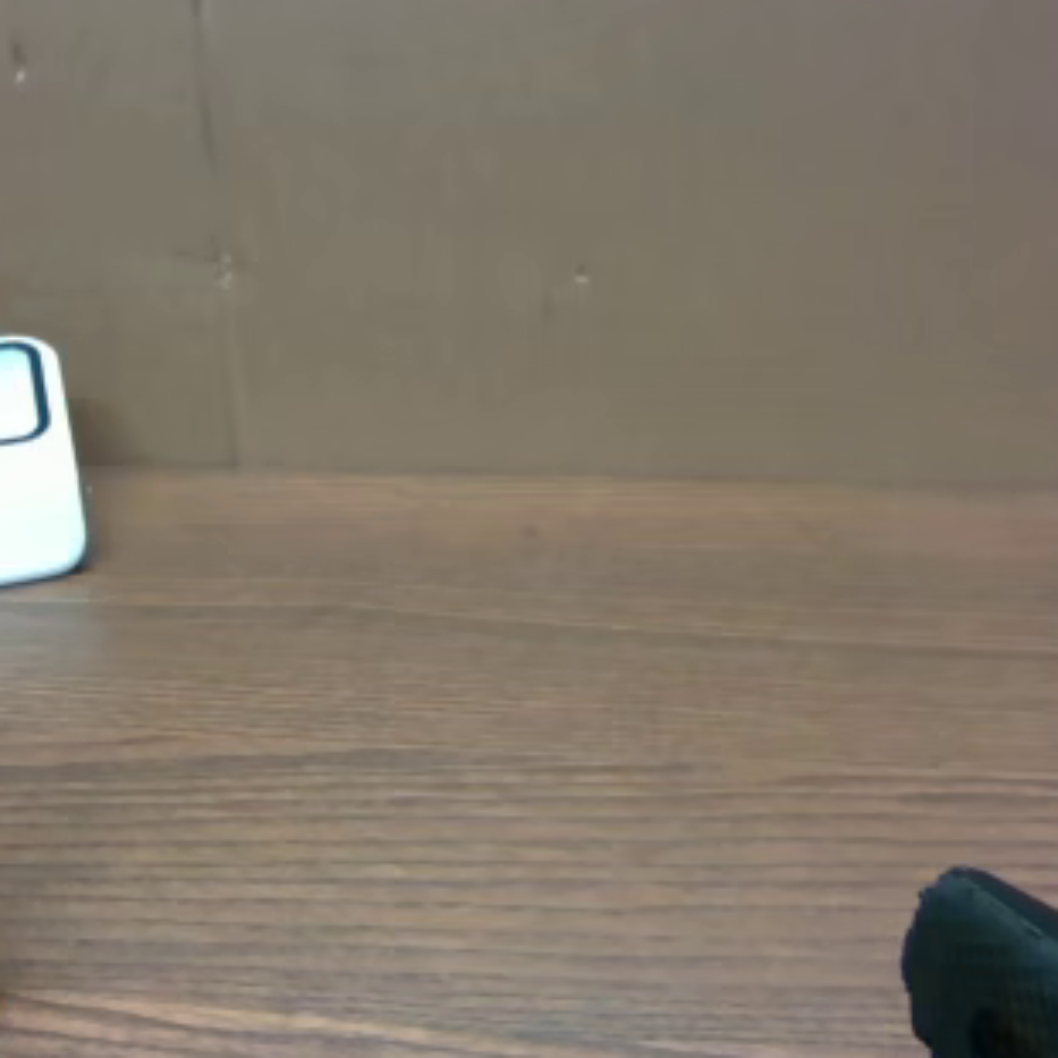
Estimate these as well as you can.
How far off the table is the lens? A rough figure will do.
26 cm.
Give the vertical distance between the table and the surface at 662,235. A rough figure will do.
14 cm.
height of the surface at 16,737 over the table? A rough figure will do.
0 cm.
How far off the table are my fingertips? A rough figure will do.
18 cm.
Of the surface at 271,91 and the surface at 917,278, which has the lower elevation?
The surface at 917,278.
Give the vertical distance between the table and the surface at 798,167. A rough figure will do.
17 cm.
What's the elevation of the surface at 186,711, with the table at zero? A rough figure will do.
0 cm.
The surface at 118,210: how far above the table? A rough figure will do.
15 cm.
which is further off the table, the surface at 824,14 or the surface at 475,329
The surface at 824,14.
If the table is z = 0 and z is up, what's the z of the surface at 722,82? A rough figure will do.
21 cm.
